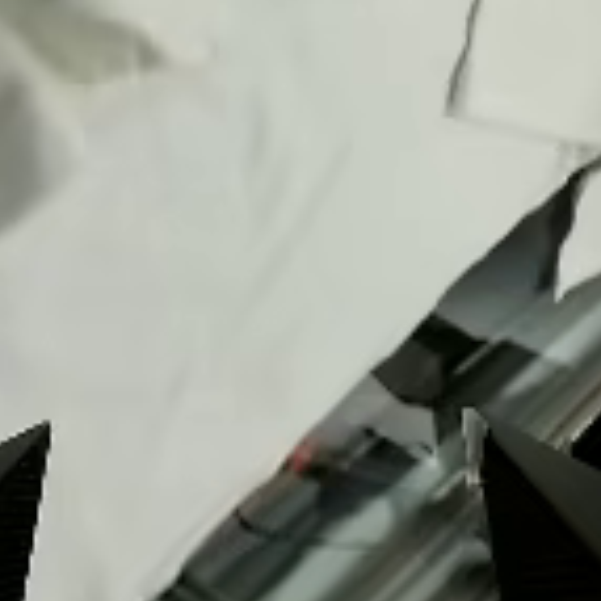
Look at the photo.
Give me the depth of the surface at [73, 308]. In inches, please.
roughly 11.9 in
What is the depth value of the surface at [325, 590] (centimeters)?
roughly 54.6 cm
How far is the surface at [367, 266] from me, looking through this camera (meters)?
roughly 0.441 m
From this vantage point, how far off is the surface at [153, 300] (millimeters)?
roughly 330 mm
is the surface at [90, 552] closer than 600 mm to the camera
yes
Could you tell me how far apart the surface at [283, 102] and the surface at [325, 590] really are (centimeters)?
roughly 30.1 cm
